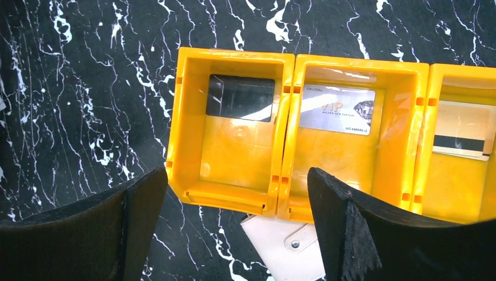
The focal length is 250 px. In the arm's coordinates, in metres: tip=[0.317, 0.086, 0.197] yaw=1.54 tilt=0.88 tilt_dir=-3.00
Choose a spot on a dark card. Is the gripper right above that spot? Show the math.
Dark card: at (240, 98)
Spot straight below the gripper: (268, 155)
Gap right in the image ≈ -0.035 m
Gap up in the image ≈ 0.075 m
Image right, in the arm's axes = (cos(yaw), sin(yaw)) = (cos(1.54), sin(1.54)) = (0.031, 1.000)
Image up, in the arm's axes = (-sin(yaw), cos(yaw)) = (-1.000, 0.031)
Move = gap right × image right + gap up × image up = -0.035 × (0.031, 1.000) + 0.075 × (-1.000, 0.031) = (-0.076, -0.033) m
Goal = tip + move = (0.317, 0.086) + (-0.076, -0.033) = (0.241, 0.053) m
Distance to move = √((-0.076)² + (-0.033)²) = 0.083 m
Lined up (within 0.02 m)? 0.083 ≥ 0.02, so no
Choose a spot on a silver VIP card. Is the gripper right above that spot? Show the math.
Silver VIP card: at (336, 110)
Spot straight below the gripper: (268, 155)
Gap right in the image ≈ 0.083 m
Gap up in the image ≈ 0.056 m
Image right, in the arm's axes = (cos(yaw), sin(yaw)) = (cos(1.54), sin(1.54)) = (0.031, 1.000)
Image up, in the arm's axes = (-sin(yaw), cos(yaw)) = (-1.000, 0.031)
Move = gap right × image right + gap up × image up = 0.083 × (0.031, 1.000) + 0.056 × (-1.000, 0.031) = (-0.053, 0.085) m
Goal = tip + move = (0.317, 0.086) + (-0.053, 0.085) = (0.264, 0.171) m
Distance to move = √((-0.053)² + 0.085²) = 0.100 m
Lined up (within 0.02 m)? 0.100 ≥ 0.02, so no
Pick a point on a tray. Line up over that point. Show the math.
Tray: at (231, 193)
Spot straight below the gripper: (268, 155)
Gap right in the image ≈ -0.042 m
Gap up in the image ≈ -0.044 m
Image right, in the arm's axes = (cos(yaw), sin(yaw)) = (cos(1.54), sin(1.54)) = (0.031, 1.000)
Image up, in the arm's axes = (-sin(yaw), cos(yaw)) = (-1.000, 0.031)
Move = gap right × image right + gap up × image up = -0.042 × (0.031, 1.000) + (-0.044) × (-1.000, 0.031) = (0.043, -0.043) m
Goal = tip + move = (0.317, 0.086) + (0.043, -0.043) = (0.360, 0.043) m
Distance to move = √(0.043² + (-0.043)²) = 0.061 m
Lined up already (within 0.02 m)? 0.061 ≥ 0.02, so no
